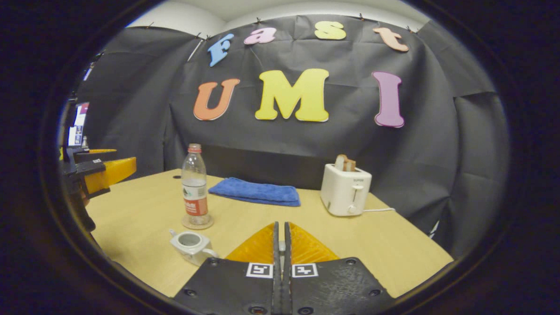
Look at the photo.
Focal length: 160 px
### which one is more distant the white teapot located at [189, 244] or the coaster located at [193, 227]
The coaster

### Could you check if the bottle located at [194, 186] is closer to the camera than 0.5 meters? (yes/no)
Yes

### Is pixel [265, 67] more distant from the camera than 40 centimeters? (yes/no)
Yes

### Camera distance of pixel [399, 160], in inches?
21.1 inches

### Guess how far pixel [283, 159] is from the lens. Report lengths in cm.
71.5 centimeters

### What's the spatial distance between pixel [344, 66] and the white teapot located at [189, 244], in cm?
88.7 centimeters

